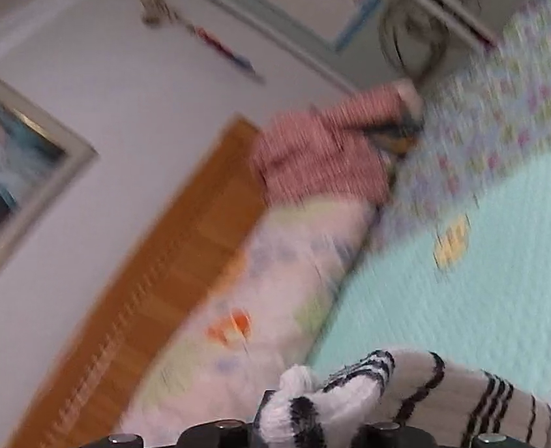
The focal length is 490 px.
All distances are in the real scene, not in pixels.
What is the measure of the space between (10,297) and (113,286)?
1.243 feet

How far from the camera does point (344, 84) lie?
255.3 centimetres

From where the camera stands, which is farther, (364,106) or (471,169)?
(364,106)

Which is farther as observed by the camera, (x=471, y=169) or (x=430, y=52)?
(x=430, y=52)

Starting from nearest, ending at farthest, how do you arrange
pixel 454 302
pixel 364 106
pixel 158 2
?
pixel 454 302
pixel 364 106
pixel 158 2

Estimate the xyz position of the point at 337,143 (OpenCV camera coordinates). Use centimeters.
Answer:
(16.5, -22.1, 130.2)

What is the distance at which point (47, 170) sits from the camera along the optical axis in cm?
170.9

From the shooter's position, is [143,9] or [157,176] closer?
[157,176]

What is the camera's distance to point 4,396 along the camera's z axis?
1316 millimetres

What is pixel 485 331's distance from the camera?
521 mm

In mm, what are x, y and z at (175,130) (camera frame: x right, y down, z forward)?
(-425, -403, 2025)

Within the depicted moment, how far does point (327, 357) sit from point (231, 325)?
218 mm

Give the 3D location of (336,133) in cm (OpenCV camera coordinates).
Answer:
(16.5, -25.4, 133.1)

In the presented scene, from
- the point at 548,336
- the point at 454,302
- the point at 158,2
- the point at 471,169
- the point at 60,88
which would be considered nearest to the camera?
the point at 548,336

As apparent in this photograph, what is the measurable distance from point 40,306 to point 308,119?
41.87 inches

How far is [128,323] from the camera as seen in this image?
1.470m

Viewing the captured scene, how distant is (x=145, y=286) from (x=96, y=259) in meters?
0.250

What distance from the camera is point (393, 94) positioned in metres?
1.424

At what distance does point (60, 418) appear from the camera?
1.265 metres

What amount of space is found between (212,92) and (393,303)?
1653 mm

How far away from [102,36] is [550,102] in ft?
6.568

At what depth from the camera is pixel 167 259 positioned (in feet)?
5.301

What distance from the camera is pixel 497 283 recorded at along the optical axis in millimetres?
557
